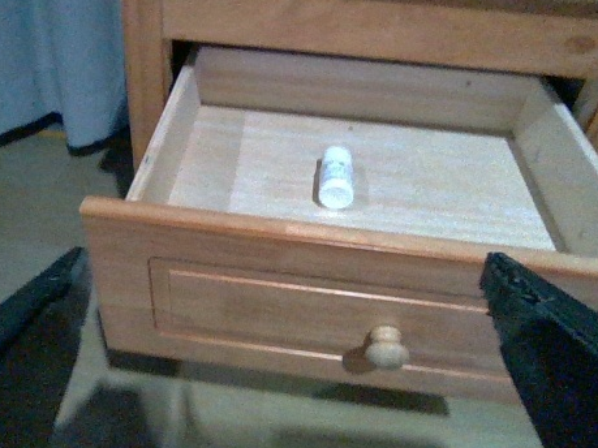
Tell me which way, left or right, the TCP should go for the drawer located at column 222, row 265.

left

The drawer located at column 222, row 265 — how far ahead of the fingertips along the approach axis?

15.1 centimeters

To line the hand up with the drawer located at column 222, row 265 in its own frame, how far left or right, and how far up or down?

left: 1.8 centimeters, down: 13.1 centimeters

